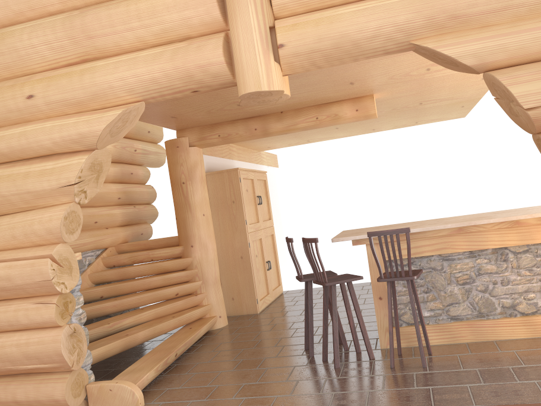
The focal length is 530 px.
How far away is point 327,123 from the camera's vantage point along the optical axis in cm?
751

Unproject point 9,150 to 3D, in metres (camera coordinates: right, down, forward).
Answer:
(-2.37, -0.48, 4.83)

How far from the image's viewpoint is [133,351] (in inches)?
284

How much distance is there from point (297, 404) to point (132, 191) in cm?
532

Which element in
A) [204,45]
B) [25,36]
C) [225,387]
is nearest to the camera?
[204,45]

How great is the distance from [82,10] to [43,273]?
232 cm

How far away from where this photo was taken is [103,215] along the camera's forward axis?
7.83 metres

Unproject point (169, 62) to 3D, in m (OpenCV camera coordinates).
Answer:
(-0.84, -1.16, 4.39)

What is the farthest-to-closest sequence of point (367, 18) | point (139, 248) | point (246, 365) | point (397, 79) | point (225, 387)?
point (139, 248) > point (397, 79) > point (246, 365) > point (225, 387) > point (367, 18)

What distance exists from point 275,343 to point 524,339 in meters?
2.83

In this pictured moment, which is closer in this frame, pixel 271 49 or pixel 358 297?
pixel 271 49

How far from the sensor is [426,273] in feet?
18.4

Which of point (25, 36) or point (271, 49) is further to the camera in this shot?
point (25, 36)

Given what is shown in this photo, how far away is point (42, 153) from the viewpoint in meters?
4.81

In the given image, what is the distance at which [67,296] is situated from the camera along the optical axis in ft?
16.2

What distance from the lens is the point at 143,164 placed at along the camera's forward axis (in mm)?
9458

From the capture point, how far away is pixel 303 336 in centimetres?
671

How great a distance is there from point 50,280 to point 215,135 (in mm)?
3731

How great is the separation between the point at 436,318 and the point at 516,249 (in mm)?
1089

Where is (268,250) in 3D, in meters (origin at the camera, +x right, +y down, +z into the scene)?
(-0.04, 0.89, 9.83)

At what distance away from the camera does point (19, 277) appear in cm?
474

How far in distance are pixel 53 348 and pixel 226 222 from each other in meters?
4.30

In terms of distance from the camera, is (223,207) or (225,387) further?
(223,207)
